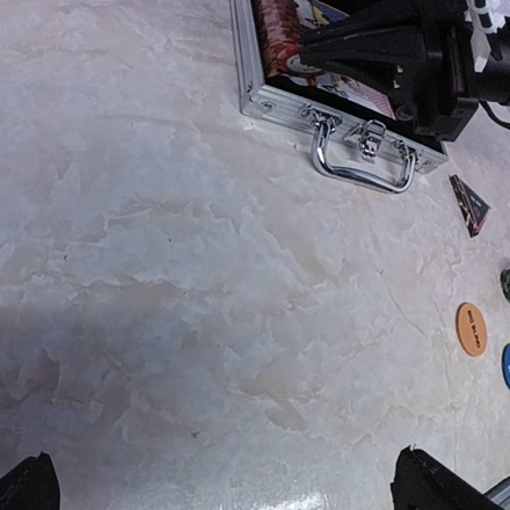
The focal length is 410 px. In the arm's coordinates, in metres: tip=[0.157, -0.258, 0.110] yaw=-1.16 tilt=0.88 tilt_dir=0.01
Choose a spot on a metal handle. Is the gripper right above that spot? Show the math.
Metal handle: pixel (325, 128)
Going straight down, the gripper lands at: (132, 449)
Error right in the image ≈ 0.125 m
Error up in the image ≈ 0.212 m
Image right, in the arm's axes = (cos(yaw), sin(yaw)) = (cos(-1.16), sin(-1.16)) = (0.399, -0.917)
Image up, in the arm's axes = (-sin(yaw), cos(yaw)) = (0.917, 0.399)
Move = error right × image right + error up × image up = 0.125 × (0.399, -0.917) + 0.212 × (0.917, 0.399) = (0.244, -0.030) m
Goal = tip + move = (0.157, -0.258) + (0.244, -0.030) = (0.401, -0.288) m
Distance to move = √(0.244² + (-0.030)²) = 0.246 m
Lined up (within 0.02 m)? 0.246 ≥ 0.02, so no
